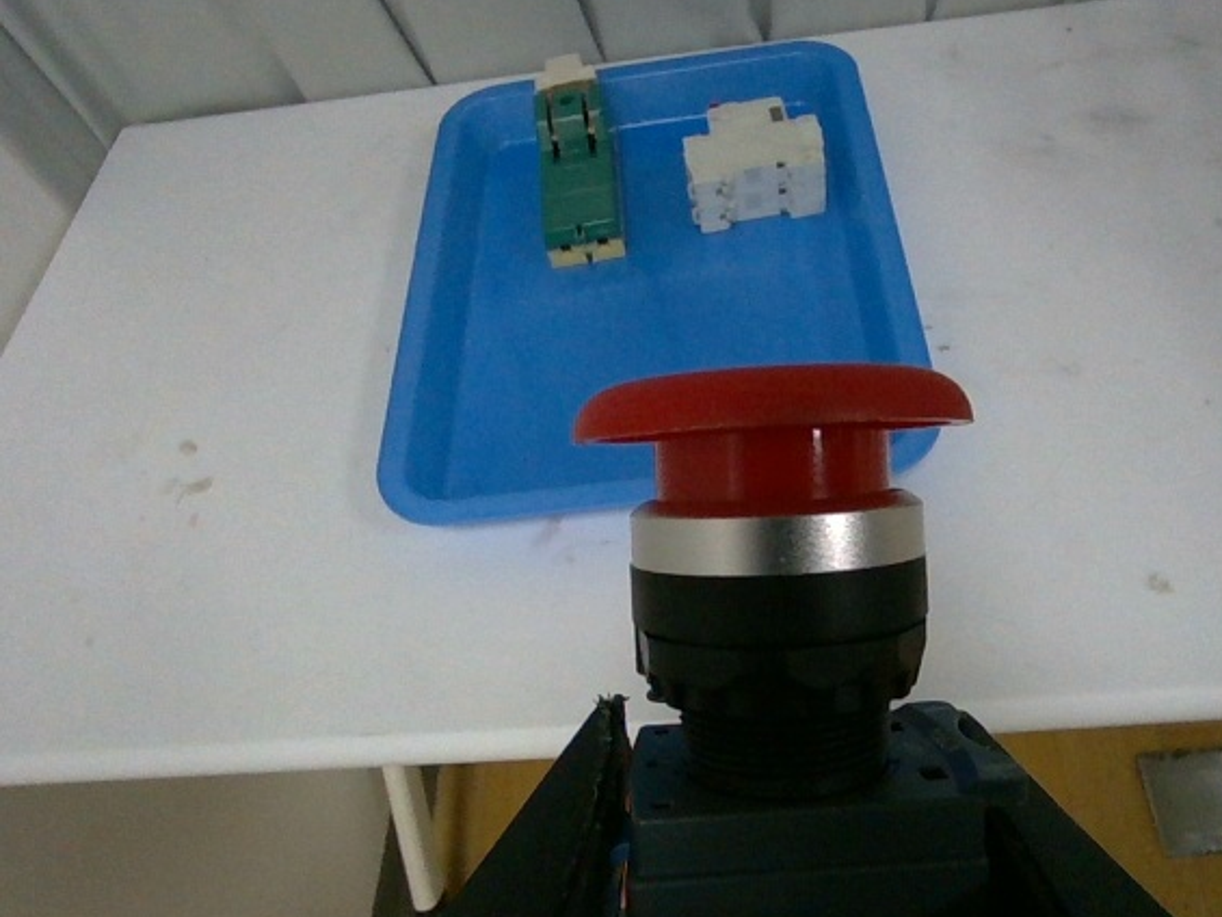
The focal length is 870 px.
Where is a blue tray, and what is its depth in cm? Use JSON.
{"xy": [511, 340], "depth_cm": 49.0}
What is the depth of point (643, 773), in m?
0.084
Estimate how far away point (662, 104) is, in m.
0.567
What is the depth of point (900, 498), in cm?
8.2
